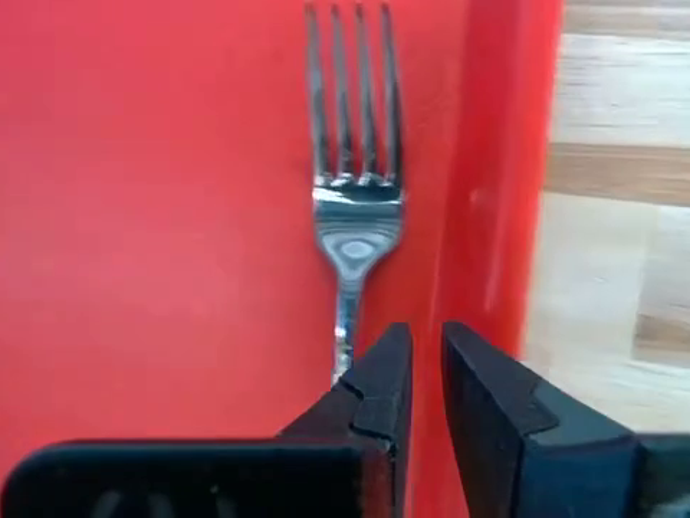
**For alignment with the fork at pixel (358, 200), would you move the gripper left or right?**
left

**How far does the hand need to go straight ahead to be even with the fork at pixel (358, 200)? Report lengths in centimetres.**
3.6cm

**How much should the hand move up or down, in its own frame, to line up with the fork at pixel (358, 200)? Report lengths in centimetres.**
up by 2.5cm

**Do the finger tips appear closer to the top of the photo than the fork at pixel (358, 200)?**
no

